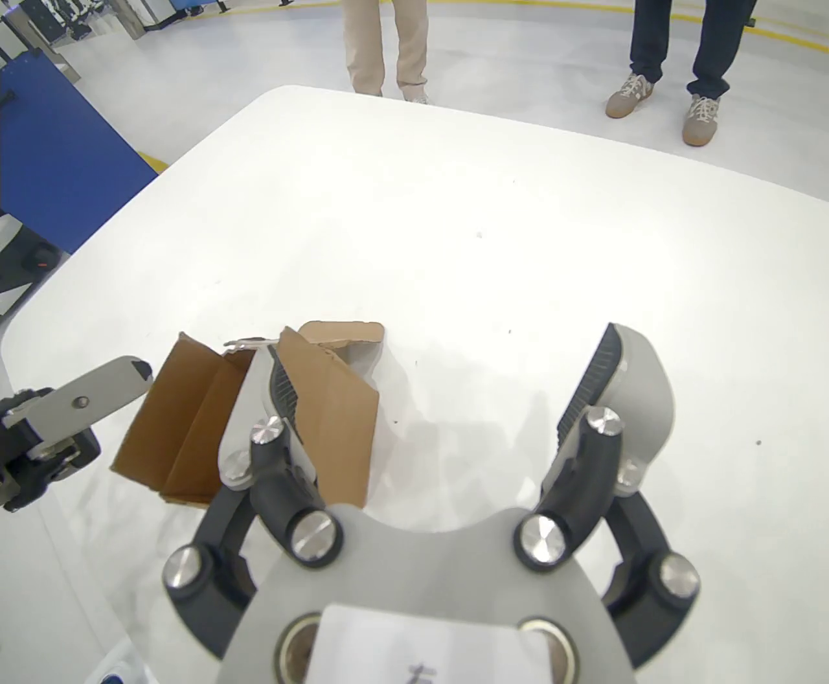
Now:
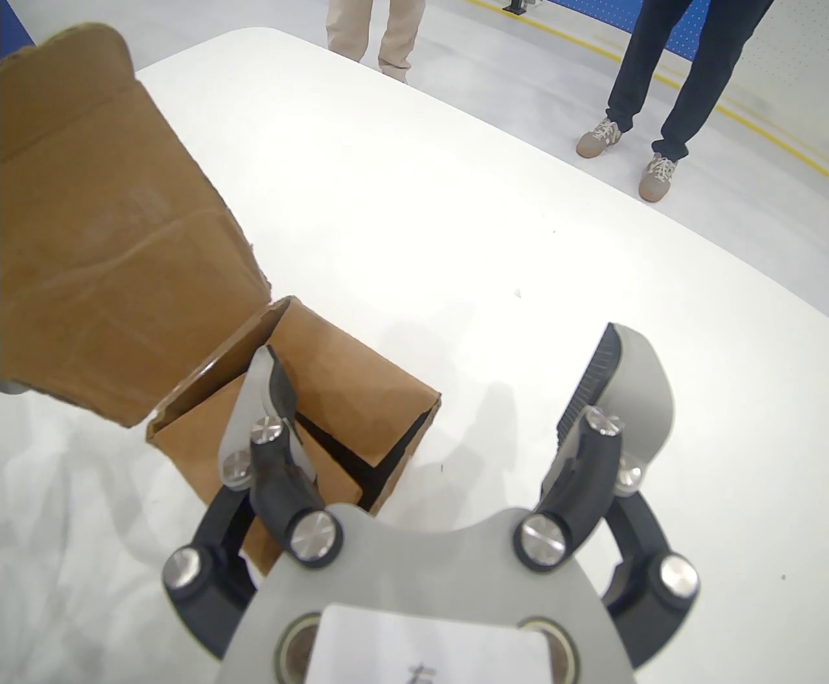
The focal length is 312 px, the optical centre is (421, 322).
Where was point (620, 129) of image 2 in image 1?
[649, 81]
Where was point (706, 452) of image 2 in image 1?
[655, 331]
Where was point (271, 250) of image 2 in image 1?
[297, 240]
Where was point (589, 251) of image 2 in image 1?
[545, 190]
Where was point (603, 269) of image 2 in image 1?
[556, 201]
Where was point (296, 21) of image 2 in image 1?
[322, 69]
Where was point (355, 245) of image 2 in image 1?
[353, 225]
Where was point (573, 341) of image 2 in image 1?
[525, 260]
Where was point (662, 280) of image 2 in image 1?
[616, 198]
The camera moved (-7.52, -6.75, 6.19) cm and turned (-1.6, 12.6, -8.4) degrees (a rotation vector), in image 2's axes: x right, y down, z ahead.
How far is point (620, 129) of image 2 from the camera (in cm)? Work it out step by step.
In image 1: (649, 81)
Lens distortion: too large to triangulate
Depth by eye ≈ 137.8 cm
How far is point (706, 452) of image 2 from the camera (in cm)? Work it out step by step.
In image 1: (655, 331)
Lens distortion: too large to triangulate
Depth by eye ≈ 20.2 cm
